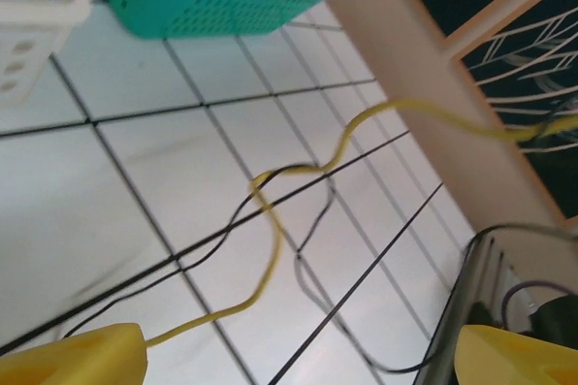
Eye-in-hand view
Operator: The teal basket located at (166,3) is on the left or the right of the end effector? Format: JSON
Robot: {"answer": "left"}
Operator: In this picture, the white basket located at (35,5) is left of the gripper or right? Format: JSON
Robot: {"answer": "left"}
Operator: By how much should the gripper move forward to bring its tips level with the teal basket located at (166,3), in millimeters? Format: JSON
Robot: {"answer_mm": 229}
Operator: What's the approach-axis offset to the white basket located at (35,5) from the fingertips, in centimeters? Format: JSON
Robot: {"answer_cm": 9.9}
